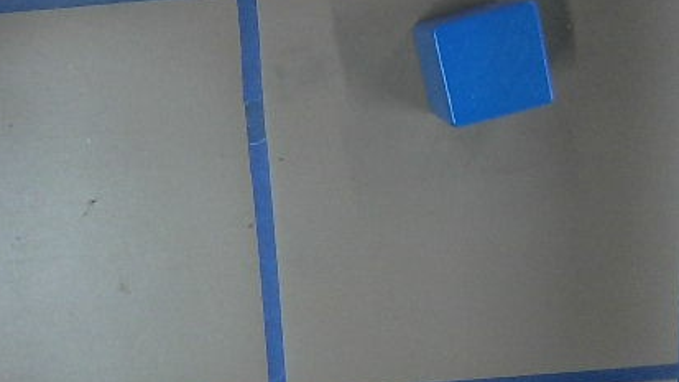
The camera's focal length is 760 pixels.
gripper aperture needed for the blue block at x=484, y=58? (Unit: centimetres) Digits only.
5.8

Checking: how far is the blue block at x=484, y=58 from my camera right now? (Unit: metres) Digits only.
0.353

